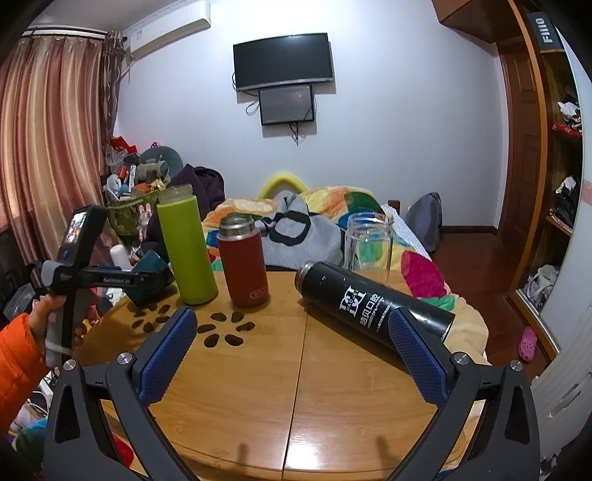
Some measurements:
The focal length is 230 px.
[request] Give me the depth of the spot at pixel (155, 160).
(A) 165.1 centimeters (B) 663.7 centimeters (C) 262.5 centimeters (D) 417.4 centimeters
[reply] (A)
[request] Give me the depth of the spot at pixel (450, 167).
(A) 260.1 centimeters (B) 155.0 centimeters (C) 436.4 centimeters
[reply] (B)
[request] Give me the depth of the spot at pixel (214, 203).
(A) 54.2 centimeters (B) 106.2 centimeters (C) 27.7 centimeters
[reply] (B)
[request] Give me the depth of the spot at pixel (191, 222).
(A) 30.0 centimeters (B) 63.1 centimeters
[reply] (A)
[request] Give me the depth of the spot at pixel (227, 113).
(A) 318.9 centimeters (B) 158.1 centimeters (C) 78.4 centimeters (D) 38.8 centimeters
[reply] (B)
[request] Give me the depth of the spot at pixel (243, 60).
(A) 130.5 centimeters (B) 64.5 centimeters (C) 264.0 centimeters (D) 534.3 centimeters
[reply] (A)
